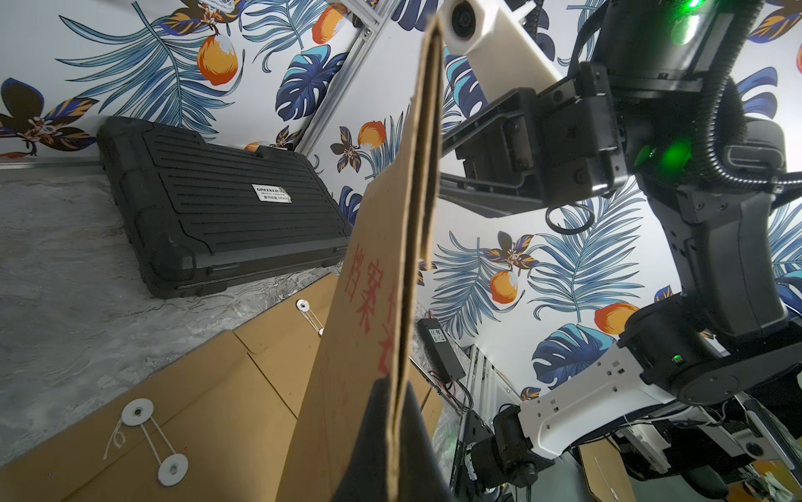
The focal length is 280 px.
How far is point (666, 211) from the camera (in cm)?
23.4
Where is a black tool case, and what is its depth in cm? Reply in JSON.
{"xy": [232, 216], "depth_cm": 43.1}
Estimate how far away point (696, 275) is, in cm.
25.0
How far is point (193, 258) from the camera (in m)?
0.348
